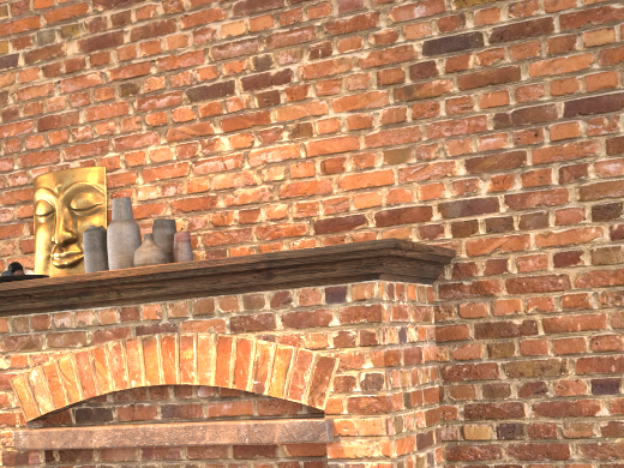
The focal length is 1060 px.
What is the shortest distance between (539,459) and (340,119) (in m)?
1.53

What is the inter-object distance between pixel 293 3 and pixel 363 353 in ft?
5.16

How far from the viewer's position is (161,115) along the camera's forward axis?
4.68 metres

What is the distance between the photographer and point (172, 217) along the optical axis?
4.63 m

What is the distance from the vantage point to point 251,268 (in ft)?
12.3

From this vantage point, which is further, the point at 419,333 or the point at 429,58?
the point at 429,58

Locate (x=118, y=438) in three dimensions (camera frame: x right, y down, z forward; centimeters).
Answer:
(-74, 77, 396)

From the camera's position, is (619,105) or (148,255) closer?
(619,105)

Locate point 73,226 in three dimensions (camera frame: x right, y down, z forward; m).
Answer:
(-1.05, -0.03, 4.76)

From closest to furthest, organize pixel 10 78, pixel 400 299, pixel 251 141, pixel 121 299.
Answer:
pixel 400 299, pixel 121 299, pixel 251 141, pixel 10 78

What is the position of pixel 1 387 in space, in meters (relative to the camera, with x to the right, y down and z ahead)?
(-1.26, 0.62, 4.28)

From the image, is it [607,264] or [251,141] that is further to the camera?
[251,141]

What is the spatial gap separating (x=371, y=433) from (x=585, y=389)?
83 cm

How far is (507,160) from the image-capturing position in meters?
4.01

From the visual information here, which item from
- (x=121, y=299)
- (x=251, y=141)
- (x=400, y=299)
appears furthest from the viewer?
(x=251, y=141)

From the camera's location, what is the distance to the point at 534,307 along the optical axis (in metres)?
3.92

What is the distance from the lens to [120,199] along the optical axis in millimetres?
4483

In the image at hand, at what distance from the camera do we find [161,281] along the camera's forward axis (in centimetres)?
392

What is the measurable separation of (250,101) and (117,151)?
0.68 m

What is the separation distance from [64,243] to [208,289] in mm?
1141

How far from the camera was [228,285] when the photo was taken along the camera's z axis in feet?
12.6

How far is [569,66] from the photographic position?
3946 millimetres

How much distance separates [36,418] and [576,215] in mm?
2231
